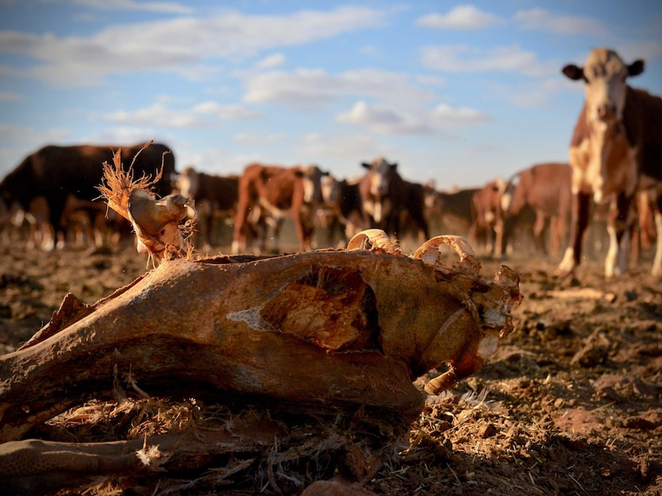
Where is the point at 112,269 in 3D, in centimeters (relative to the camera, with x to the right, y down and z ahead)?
(-356, 35, 1038)

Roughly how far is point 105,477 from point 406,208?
16937mm

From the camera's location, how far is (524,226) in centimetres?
2608

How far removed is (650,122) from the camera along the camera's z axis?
10.2m

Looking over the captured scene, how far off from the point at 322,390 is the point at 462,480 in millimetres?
706

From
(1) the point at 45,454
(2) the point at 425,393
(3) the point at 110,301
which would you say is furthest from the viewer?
(2) the point at 425,393

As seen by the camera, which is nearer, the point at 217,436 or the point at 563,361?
the point at 217,436

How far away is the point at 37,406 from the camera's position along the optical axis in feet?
7.61

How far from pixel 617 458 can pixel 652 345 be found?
2.93 metres

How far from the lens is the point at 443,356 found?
285 centimetres

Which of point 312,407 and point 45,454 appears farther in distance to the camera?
point 312,407

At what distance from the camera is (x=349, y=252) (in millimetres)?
2653

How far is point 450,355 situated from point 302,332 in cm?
71

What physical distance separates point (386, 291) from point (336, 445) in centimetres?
67

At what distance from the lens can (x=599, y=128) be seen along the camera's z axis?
920 centimetres

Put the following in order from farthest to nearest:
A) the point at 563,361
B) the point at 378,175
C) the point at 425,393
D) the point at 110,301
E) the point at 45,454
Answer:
1. the point at 378,175
2. the point at 563,361
3. the point at 425,393
4. the point at 110,301
5. the point at 45,454

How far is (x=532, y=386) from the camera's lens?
4.24 m

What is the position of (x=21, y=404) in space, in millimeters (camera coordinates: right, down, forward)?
(-1115, 566, 2299)

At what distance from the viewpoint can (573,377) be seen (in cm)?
480

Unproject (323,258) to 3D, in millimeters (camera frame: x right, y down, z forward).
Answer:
(-31, 42, 2569)

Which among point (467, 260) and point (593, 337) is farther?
point (593, 337)

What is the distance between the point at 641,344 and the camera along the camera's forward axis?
587 centimetres

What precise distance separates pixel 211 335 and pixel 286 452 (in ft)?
1.71
